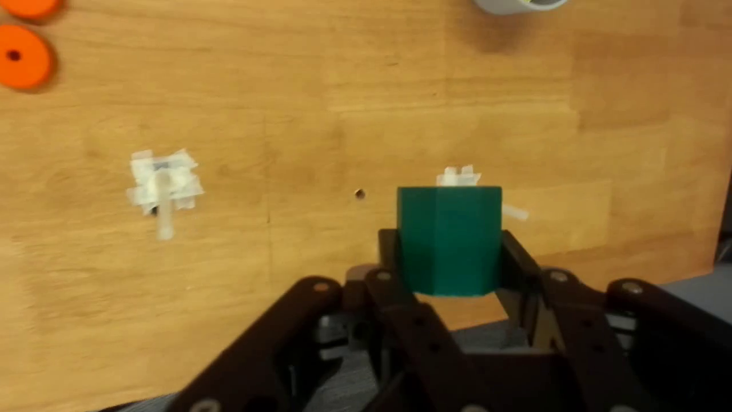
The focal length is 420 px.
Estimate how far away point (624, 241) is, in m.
0.503
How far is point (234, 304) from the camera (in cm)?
34.6
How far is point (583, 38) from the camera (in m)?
0.414
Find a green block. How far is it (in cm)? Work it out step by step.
Location: (450, 240)
Edges: (449, 186), (449, 296)
Span in the image = 296 - 186 = 110 px
True span ~ 3.8 cm
Depth = focal length * true span / span in the image = 420 * 3.8 / 110 = 14.5 cm
